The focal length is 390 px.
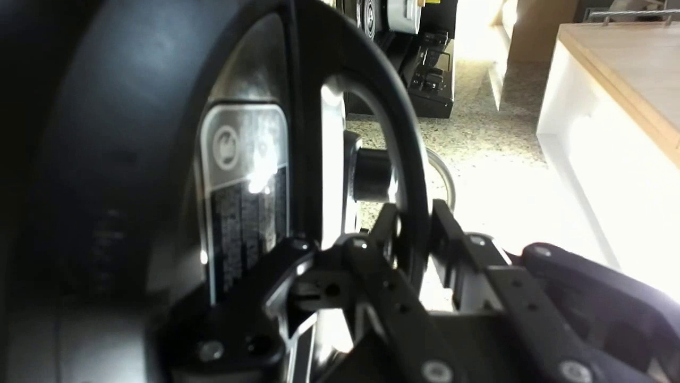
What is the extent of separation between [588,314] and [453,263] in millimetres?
41

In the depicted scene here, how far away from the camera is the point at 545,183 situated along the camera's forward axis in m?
0.927

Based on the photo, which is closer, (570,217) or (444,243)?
(444,243)

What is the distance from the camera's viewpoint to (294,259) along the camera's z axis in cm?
11.9

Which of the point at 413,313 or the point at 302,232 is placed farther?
the point at 302,232

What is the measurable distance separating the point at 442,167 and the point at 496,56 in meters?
1.362

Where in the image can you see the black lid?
(148, 133)

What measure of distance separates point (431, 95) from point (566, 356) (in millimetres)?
1180

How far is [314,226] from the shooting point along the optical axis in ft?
0.473

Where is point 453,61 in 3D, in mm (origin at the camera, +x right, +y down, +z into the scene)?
(416, -493, 1466)

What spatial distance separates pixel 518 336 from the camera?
0.270ft

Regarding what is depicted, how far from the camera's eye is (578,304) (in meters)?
0.109

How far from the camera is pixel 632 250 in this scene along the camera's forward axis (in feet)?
2.076

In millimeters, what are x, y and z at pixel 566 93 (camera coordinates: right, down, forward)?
(529, -233, 923)

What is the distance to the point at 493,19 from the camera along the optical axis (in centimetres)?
227.5

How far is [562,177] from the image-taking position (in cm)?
91.2

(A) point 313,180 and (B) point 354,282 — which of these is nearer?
(B) point 354,282
